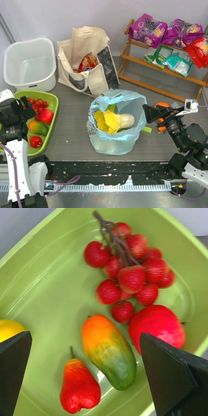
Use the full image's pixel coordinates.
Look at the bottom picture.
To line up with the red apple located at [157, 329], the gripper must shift right.
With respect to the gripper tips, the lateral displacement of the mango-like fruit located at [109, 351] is 32 millimeters to the right.
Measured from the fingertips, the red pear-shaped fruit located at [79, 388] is 140 millimeters away.
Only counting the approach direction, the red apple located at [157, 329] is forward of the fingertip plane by 61 millimeters.
